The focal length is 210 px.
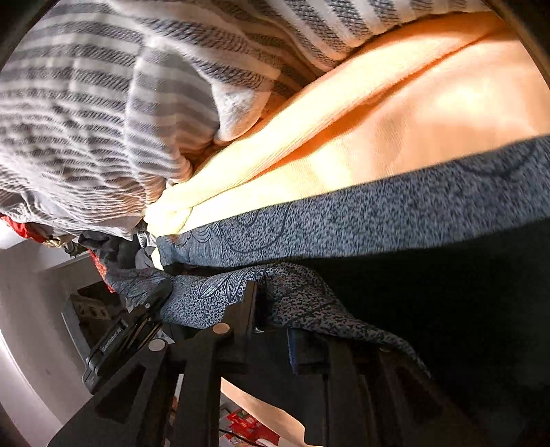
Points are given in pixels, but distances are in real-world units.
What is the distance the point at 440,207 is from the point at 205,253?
20.9 cm

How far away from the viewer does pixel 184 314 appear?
0.557ft

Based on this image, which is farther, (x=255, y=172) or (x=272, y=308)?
(x=255, y=172)

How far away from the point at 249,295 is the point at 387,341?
66 mm

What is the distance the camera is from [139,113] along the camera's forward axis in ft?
0.263

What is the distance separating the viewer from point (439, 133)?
0.203ft

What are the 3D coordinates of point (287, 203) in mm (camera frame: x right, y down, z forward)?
(11, -21, 144)

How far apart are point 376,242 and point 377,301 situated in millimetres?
34

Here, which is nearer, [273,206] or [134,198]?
[273,206]

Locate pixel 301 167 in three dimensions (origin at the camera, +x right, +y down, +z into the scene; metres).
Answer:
(0.019, -0.041, 0.127)

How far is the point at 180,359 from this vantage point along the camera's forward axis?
6.1cm

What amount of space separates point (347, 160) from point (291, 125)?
0.119 ft

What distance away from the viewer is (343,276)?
0.399ft

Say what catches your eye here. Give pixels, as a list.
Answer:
- floor (227, 410)
- pale wall (20, 309)

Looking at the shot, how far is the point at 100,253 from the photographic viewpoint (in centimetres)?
59.0

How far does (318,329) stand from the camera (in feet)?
0.240

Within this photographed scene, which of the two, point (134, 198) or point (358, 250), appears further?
point (134, 198)

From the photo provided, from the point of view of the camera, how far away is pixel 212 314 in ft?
0.471
